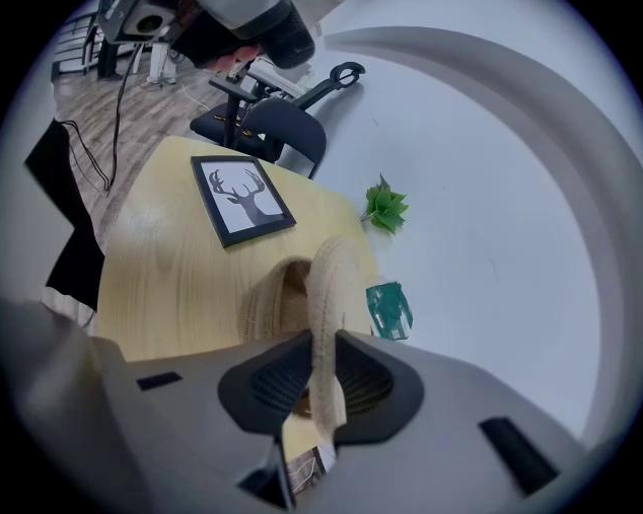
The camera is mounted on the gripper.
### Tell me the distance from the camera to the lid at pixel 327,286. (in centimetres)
11.3 cm

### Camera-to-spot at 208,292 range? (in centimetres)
18.5 cm

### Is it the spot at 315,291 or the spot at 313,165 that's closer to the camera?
The spot at 315,291

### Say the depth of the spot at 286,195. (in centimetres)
36.5 cm

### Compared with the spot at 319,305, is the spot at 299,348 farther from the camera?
No

